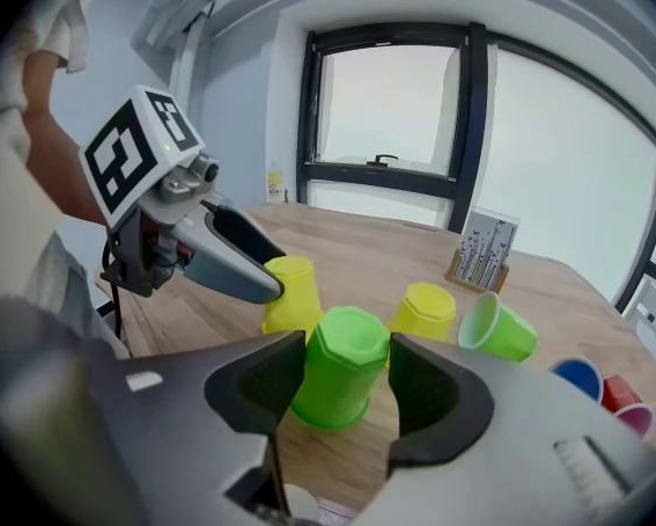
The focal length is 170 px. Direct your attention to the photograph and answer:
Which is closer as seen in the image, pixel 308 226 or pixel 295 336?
pixel 295 336

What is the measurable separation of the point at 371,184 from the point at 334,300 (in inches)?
31.20

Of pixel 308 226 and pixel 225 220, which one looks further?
pixel 308 226

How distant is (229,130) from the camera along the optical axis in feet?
2.543

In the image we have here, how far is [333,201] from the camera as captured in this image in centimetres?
102.0

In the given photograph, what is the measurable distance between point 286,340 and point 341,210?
3.313 feet

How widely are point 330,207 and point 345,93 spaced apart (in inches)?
27.40

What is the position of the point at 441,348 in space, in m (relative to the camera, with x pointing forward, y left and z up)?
(0.066, -0.050, -0.040)

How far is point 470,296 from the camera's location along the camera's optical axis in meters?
0.241

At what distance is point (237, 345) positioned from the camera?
0.234ft

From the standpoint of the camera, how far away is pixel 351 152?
880 millimetres

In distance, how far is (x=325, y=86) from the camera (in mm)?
731

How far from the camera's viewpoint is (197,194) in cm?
13.3

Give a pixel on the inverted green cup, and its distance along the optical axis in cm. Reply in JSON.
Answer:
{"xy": [344, 360], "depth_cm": 8.5}

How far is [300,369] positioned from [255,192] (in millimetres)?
954

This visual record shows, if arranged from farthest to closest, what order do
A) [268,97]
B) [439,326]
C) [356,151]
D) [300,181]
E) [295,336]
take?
[300,181] > [356,151] > [268,97] > [439,326] > [295,336]

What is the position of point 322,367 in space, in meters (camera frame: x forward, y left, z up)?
(0.093, 0.004, -0.060)

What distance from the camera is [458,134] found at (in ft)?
1.743
